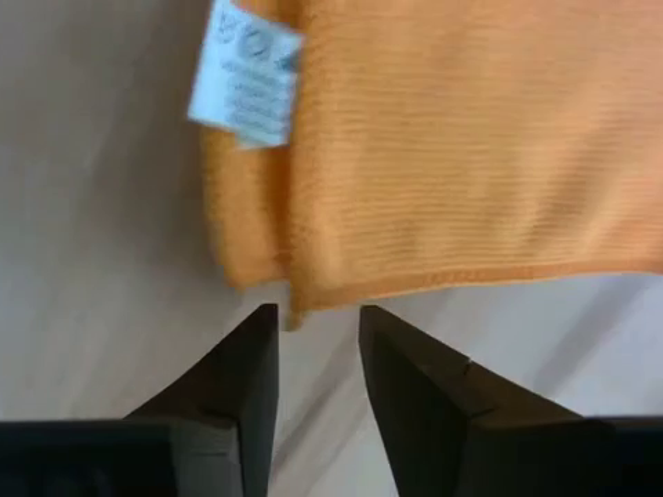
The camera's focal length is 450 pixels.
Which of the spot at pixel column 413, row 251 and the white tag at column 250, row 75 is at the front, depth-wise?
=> the white tag at column 250, row 75
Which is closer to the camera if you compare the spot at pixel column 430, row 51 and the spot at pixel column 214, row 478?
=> the spot at pixel column 214, row 478
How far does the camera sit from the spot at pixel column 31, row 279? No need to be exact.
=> approximately 4 in
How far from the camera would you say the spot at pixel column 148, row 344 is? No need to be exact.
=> approximately 4 in
